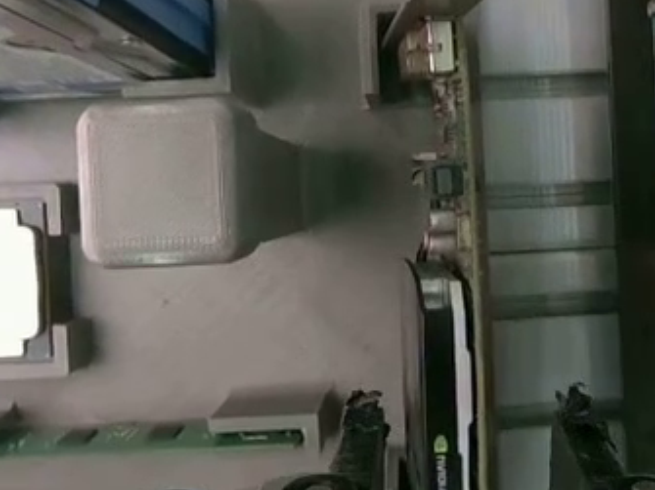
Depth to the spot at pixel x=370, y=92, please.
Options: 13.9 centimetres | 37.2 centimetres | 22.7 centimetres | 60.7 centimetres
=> 22.7 centimetres
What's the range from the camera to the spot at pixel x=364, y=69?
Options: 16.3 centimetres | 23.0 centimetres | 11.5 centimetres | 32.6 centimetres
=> 23.0 centimetres
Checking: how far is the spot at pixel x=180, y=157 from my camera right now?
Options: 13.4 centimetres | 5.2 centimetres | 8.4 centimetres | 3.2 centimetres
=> 13.4 centimetres
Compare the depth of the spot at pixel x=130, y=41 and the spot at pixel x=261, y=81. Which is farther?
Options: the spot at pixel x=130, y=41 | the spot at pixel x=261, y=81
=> the spot at pixel x=261, y=81
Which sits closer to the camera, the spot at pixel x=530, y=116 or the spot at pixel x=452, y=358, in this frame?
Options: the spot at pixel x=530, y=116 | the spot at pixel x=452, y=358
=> the spot at pixel x=452, y=358
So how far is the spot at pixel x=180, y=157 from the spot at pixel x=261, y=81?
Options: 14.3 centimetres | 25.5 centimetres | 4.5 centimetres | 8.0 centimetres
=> 14.3 centimetres
